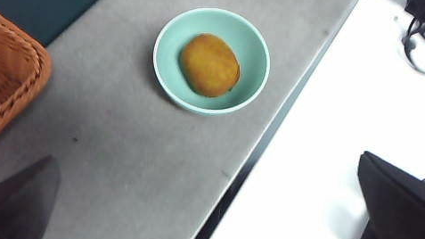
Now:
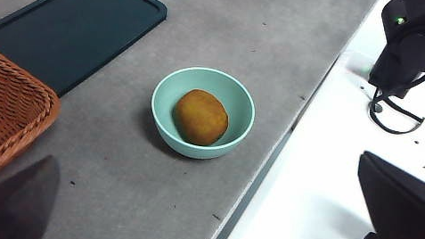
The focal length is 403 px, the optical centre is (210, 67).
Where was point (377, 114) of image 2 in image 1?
[410, 51]
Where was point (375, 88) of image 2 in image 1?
[411, 18]
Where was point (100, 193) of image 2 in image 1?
[104, 151]
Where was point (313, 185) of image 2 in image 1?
[329, 138]
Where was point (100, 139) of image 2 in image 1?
[101, 89]
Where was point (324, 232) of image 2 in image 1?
[337, 189]
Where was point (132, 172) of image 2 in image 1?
[137, 127]
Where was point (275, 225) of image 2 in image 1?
[286, 182]
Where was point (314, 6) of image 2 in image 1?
out of view
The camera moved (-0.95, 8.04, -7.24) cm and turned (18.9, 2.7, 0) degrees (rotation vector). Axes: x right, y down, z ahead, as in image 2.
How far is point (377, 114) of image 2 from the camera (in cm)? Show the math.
Same point in image 1: (410, 51)
Lens distortion: small
Without the rotation = (410, 51) rotated by (-18.9, -2.7, 0) degrees = (395, 186)
Shift in y = 186 - 114 = 72 px
Pixels from centre = 186 - 67 = 119 px
Depth = (focal length * move down - pixels from centre * move ahead) / shift = (403 * 8.04 - 119 * (-7.24)) / 72 = (3240.12 - (-861.56)) / 72 = 4101.68 / 72 = 57.0 cm
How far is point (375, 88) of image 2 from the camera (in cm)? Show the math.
Same point in image 1: (411, 18)
Lens distortion: small
Without the rotation = (411, 18) rotated by (-18.9, -2.7, 0) degrees = (390, 152)
Shift in y = 152 - 88 = 64 px
Pixels from centre = 152 - 67 = 85 px
Depth = (focal length * move down - pixels from centre * move ahead) / shift = (403 * 8.04 - 85 * (-7.24)) / 64 = (3240.12 - (-615.4)) / 64 = 3855.52 / 64 = 60.2 cm
